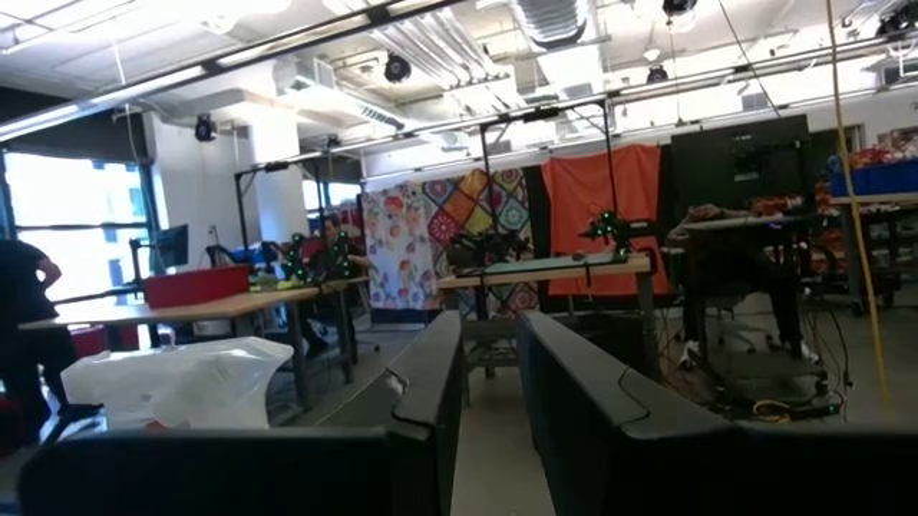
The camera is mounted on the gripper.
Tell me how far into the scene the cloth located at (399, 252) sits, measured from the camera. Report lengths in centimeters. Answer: 527 centimeters
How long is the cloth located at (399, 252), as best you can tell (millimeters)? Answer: 1367 millimeters
